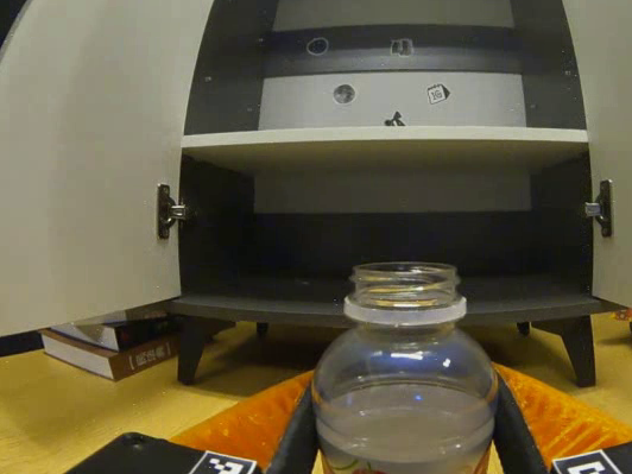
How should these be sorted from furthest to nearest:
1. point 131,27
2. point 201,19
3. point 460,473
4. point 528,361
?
point 528,361 > point 201,19 > point 131,27 > point 460,473

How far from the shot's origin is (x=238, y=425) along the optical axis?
110 mm

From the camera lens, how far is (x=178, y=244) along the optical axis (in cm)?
40.5

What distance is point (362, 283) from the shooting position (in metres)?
0.120

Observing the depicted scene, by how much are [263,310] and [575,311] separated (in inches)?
12.70

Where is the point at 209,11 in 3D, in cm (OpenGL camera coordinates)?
(-15.6, 30.7, -39.1)

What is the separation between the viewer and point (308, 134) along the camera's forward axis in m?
0.376

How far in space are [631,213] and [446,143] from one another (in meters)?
0.204

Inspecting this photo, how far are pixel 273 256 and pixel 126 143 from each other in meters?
0.387

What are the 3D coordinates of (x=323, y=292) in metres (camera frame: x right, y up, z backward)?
(0.008, -0.081, -0.490)

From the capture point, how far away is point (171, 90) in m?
0.356

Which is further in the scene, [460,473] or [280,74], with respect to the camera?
[280,74]

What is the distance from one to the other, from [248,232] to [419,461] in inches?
21.69

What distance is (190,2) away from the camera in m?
0.341

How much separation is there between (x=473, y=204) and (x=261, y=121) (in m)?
0.403

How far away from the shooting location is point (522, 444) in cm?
8.2

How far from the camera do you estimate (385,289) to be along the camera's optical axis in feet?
0.378

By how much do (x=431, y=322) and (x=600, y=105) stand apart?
1.142ft

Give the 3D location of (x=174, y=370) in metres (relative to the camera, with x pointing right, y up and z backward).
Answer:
(-0.207, -0.207, -0.480)

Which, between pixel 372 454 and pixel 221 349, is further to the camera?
pixel 221 349

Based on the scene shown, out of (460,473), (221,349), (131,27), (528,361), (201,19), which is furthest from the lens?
(221,349)

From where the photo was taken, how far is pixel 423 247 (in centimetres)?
60.5

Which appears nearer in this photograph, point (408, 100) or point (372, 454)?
point (372, 454)
